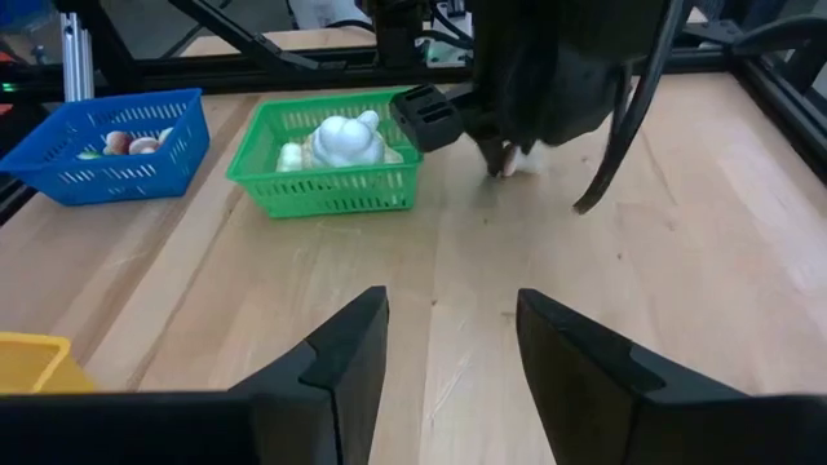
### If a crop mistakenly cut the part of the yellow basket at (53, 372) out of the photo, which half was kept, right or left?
right

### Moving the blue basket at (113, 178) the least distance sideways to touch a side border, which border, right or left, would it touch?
left

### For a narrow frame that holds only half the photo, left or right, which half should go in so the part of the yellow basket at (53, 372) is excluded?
right

